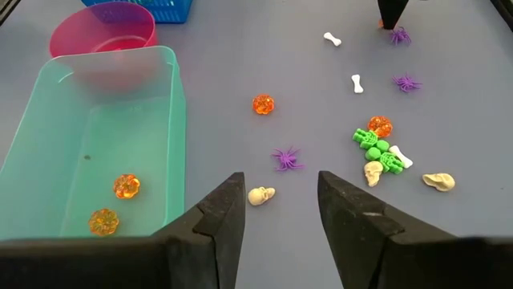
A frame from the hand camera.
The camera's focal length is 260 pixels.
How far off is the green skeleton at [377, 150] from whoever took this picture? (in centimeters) Roughly 25.3 cm.
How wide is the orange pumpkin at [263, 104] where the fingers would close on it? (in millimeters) Close to 24 mm.
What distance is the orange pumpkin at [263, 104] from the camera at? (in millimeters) That's 290 mm.
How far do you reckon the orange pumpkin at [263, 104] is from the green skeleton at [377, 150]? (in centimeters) They're about 12.7 cm apart.
